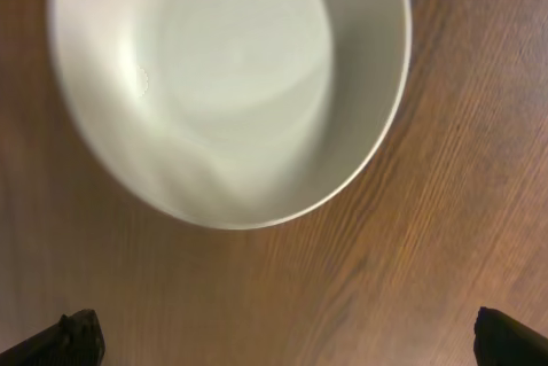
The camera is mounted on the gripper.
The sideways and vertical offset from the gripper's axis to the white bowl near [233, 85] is 3.2 cm left and 3.4 cm up.
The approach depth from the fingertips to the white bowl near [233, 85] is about 18.5 cm.
